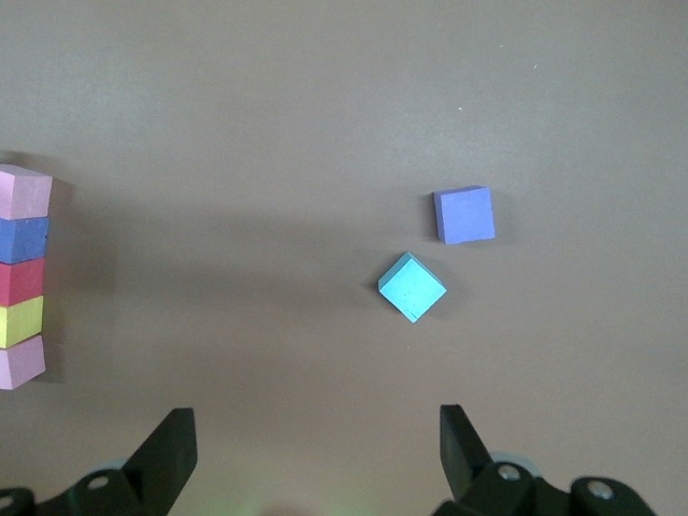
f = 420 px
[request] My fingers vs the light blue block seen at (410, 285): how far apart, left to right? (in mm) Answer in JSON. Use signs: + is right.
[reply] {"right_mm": 93}
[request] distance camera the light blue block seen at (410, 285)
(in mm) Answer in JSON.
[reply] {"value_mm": 517}
